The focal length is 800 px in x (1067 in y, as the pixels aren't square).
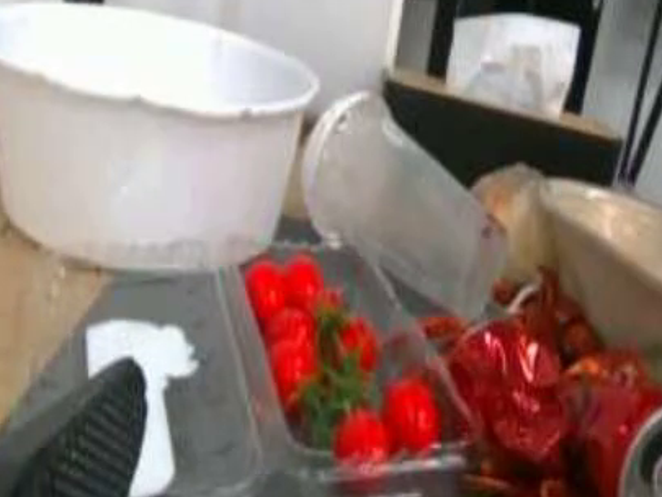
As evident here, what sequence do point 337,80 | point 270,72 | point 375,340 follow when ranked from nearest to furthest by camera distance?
point 375,340 → point 270,72 → point 337,80

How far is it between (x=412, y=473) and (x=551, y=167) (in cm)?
43.8

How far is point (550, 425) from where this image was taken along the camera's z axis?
34.5cm

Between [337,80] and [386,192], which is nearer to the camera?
[386,192]

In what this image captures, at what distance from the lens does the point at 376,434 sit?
1.161 feet

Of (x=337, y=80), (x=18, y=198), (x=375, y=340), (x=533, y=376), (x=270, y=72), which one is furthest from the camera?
(x=337, y=80)

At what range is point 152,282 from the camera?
47.6 cm

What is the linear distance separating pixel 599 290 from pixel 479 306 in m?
0.079

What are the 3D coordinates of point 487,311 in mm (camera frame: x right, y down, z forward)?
(109, 33, 533)

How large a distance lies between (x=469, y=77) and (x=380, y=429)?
456mm

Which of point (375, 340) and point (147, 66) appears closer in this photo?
point (375, 340)

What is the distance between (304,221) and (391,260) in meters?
0.094

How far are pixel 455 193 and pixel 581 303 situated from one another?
102 mm

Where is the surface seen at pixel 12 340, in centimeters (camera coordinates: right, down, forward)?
(-16.3, 3.7, 42.1)

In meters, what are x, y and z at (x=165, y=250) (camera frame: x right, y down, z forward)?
(-0.099, 0.002, 0.495)

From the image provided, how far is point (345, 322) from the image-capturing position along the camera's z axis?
42.5 centimetres

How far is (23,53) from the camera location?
0.578 metres

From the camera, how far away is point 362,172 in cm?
56.8

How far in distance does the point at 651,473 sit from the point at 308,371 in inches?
6.67

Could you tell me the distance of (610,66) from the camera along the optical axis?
2.715m

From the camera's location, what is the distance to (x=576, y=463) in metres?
0.333

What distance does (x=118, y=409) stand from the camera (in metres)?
0.108

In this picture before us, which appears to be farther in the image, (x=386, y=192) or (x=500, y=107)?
(x=500, y=107)
